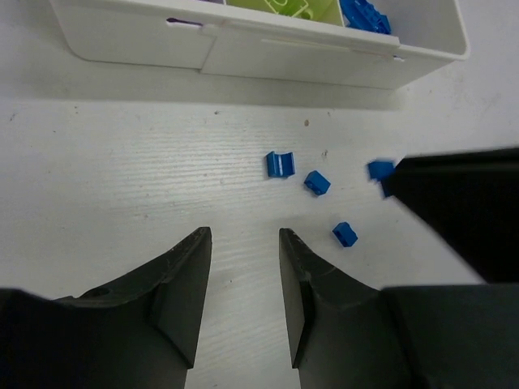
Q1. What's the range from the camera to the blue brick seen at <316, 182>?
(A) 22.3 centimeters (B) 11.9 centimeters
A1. (A)

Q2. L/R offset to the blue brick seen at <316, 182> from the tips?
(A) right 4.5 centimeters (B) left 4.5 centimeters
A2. (A)

